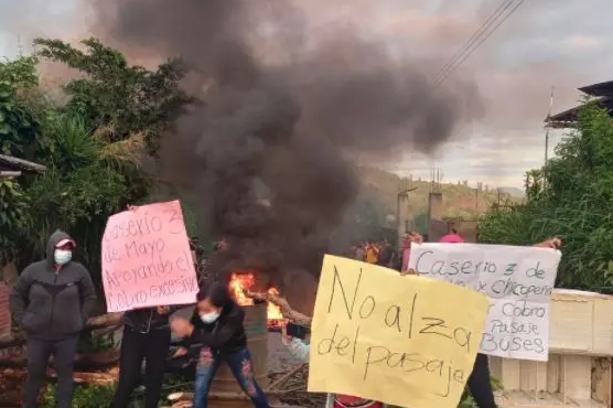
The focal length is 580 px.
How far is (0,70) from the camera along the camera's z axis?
12.2 m

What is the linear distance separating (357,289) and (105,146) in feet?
41.0

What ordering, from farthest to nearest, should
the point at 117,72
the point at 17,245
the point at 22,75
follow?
the point at 117,72 > the point at 22,75 > the point at 17,245

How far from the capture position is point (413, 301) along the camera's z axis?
342cm

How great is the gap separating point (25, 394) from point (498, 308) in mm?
4185

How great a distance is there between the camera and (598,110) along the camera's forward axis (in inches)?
414

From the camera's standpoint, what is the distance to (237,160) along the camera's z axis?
62.8ft

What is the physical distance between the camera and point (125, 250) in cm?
491

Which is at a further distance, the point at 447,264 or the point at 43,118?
the point at 43,118

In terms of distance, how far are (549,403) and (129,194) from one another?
37.1 feet

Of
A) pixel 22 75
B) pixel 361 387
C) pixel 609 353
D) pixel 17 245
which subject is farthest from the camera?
pixel 22 75

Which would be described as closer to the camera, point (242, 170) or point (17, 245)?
point (17, 245)

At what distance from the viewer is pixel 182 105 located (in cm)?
1922

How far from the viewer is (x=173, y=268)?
15.8 feet

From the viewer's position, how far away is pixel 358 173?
2283 centimetres

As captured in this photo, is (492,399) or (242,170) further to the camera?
(242,170)

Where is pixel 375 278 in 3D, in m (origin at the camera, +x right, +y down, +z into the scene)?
(0.40, 0.44, 3.43)

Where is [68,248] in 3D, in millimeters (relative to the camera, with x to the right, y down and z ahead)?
(-2082, 391, 4984)

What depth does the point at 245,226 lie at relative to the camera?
18.6 meters

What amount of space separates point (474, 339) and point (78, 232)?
11201mm

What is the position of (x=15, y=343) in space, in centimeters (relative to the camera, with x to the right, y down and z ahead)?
(-308, 148, 597)

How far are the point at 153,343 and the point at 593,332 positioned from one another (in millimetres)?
4237

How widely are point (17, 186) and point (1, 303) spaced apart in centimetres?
192
